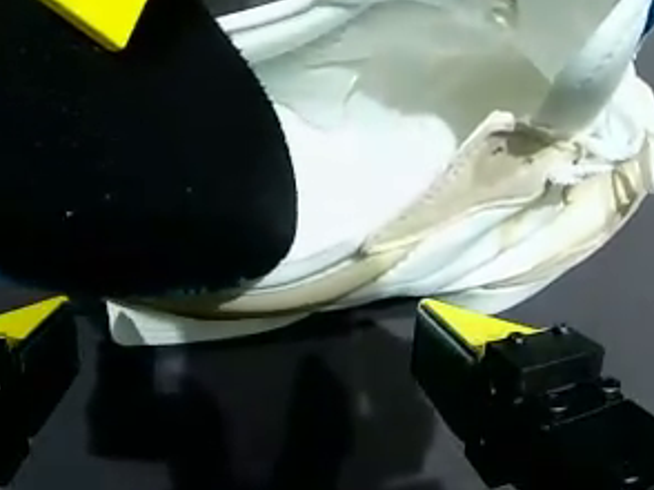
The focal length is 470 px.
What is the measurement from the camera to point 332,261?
0.11 m

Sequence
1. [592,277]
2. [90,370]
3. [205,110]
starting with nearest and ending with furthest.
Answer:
[205,110]
[90,370]
[592,277]

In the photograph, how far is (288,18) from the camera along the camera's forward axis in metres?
0.12

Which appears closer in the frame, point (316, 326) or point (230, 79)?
point (230, 79)

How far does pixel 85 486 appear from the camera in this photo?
15.7 centimetres

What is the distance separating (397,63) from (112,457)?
0.604ft

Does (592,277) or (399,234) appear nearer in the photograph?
(399,234)

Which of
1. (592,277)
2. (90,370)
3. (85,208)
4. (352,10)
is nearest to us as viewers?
(85,208)

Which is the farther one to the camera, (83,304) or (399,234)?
(83,304)

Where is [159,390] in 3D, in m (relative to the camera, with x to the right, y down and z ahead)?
(-0.064, 0.061, 0.174)

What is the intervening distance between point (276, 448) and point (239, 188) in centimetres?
12.5

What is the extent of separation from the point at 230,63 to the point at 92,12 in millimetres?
45

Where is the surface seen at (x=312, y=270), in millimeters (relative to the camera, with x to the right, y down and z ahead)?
(-3, 6, 114)

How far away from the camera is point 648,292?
0.768 feet

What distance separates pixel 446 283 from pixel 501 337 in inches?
2.11

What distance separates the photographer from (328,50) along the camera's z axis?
13.9cm

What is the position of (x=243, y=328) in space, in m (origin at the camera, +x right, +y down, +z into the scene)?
(-0.032, 0.033, 0.181)

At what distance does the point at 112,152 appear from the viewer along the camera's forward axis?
66 millimetres

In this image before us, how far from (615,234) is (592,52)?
207mm

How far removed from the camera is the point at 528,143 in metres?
0.11

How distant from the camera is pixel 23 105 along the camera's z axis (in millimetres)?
51

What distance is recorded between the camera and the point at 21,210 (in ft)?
0.16

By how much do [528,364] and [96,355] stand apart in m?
0.16
